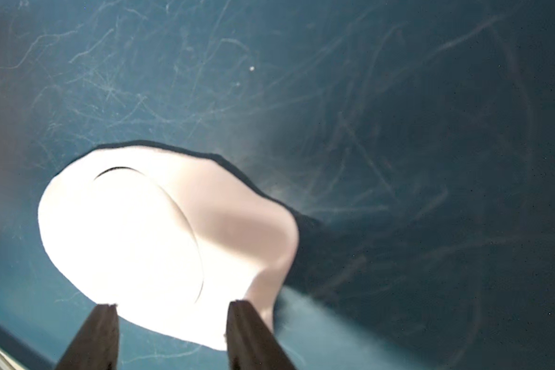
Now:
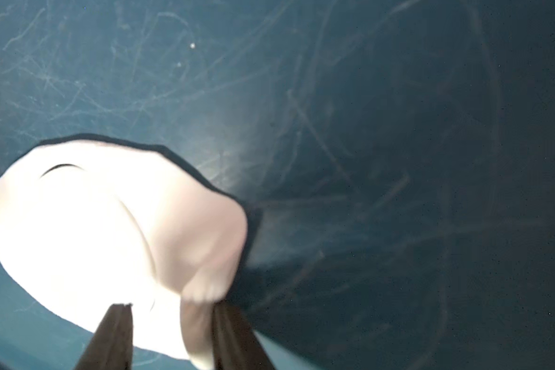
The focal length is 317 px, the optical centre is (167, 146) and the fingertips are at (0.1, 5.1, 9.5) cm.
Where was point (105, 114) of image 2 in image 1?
[163, 124]
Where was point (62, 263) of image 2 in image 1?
[110, 257]
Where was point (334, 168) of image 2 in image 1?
[378, 181]
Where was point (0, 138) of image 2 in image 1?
[58, 140]
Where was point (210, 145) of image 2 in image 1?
[262, 156]
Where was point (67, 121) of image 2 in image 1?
[126, 129]
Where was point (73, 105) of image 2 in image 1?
[133, 115]
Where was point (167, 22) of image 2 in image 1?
[229, 47]
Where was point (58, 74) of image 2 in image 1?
[120, 87]
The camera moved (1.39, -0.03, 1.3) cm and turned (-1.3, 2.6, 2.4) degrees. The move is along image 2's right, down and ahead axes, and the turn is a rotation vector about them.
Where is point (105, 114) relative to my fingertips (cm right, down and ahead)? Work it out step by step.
Same point in image 1: (163, 124)
Lens distortion: small
Corrected for the turn = (163, 124) rotated by (1.3, -2.6, -2.4) degrees = (148, 117)
Shift in x = 148 - 105 = 43 px
Pixels from centre = 148 - 167 = -19 px
Depth = (focal length * move right - pixels from centre * move ahead) / shift = (317 * 1.39 - (-19) * 1.3) / 43 = (440.63 - (-24.7)) / 43 = 465.33 / 43 = 10.8 cm
Right of the camera = (x - centre x) * depth / focal length = (105 - 167) * 10.8 / 317 = -2.1 cm
Down from the camera = (y - centre y) * depth / focal length = (114 - 146) * 10.8 / 317 = -1.1 cm
From the fingertips = (right, down, depth) - fingertips = (-2.1, -1.1, 10.8) - (0.1, 5.1, 9.5) = (-2.2, -6.2, 1.3) cm
Would the fingertips close on that exact spot? no
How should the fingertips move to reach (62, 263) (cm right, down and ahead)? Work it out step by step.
Same point in image 1: (110, 257)
Lens distortion: small
Corrected for the turn = (110, 257) rotated by (1.3, -2.6, -2.4) degrees = (100, 253)
Shift in x = 100 - 62 = 38 px
Pixels from centre = 100 - 167 = -67 px
Depth = (focal length * move right - pixels from centre * move ahead) / shift = (317 * 1.39 - (-67) * 1.3) / 38 = (440.63 - (-87.1)) / 38 = 527.73 / 38 = 13.9 cm
Right of the camera ~ -4.6 cm
Down from the camera ~ 4.8 cm
From the fingertips = (right, down, depth) - fingertips = (-4.6, 4.8, 13.9) - (0.1, 5.1, 9.5) = (-4.7, -0.3, 4.4) cm
Would the fingertips close on that exact spot? no
